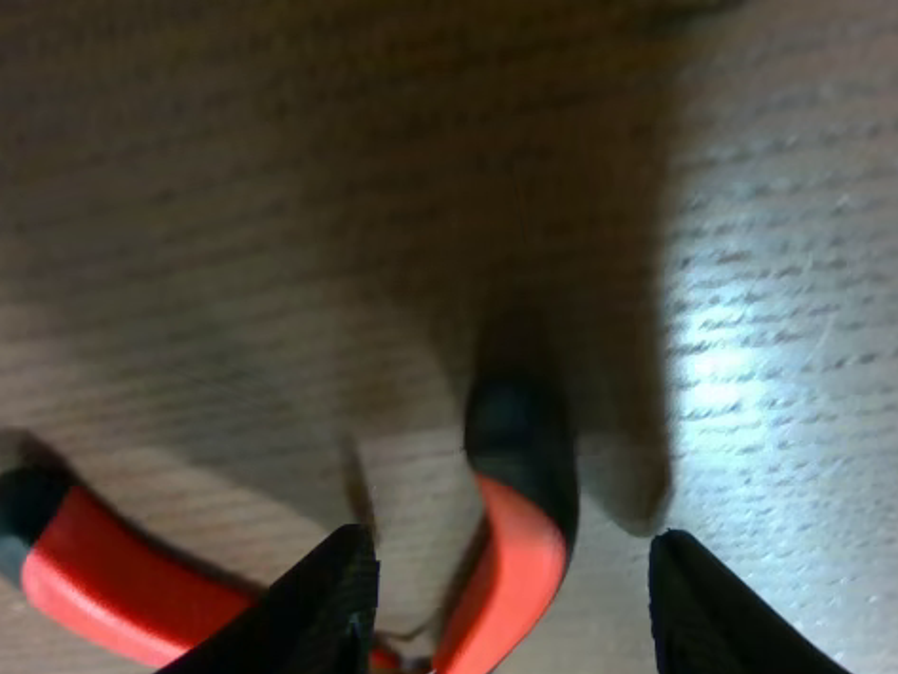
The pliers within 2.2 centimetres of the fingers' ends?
no
